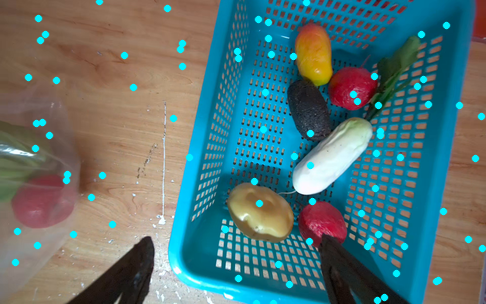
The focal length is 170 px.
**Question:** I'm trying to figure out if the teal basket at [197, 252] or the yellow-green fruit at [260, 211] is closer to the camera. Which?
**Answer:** the teal basket

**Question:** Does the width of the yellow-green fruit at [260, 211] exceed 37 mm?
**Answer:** yes

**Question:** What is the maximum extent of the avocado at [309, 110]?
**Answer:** 86 mm

